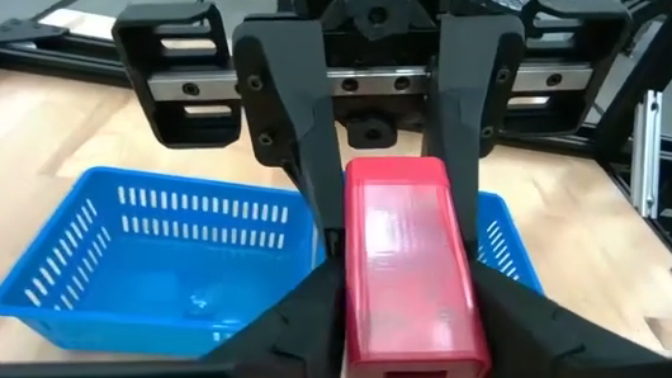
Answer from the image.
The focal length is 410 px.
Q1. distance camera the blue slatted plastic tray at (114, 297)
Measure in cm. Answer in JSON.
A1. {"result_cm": 27.1}

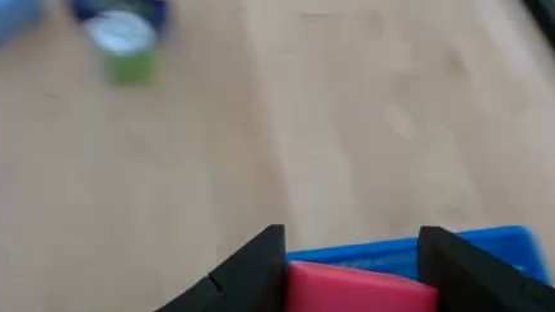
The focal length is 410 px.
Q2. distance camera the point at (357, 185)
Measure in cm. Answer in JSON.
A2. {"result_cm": 27.7}

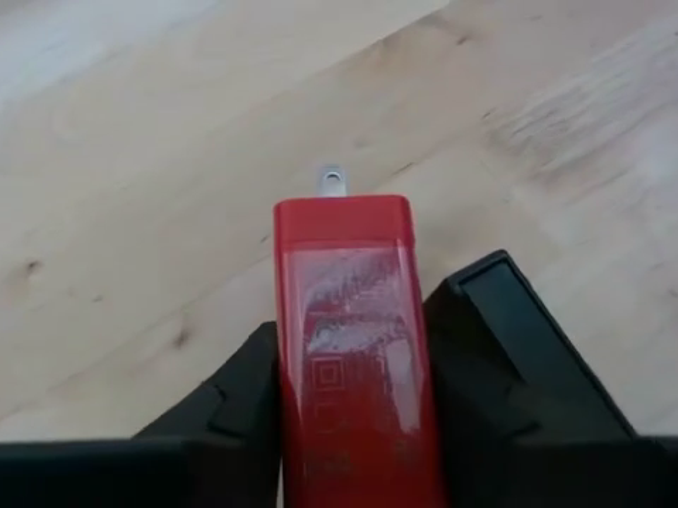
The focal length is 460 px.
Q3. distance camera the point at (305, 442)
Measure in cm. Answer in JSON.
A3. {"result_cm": 7.5}

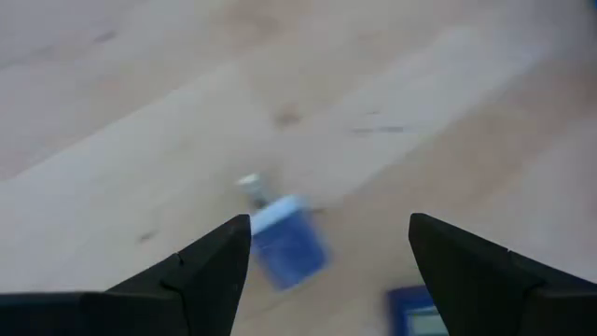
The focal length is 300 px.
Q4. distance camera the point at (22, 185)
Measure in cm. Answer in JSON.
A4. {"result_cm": 13.8}

